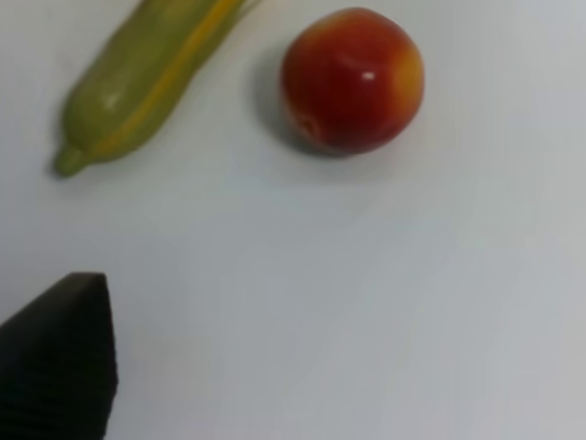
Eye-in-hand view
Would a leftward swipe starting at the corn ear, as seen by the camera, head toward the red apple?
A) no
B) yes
A
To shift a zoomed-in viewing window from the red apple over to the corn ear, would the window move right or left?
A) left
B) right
A
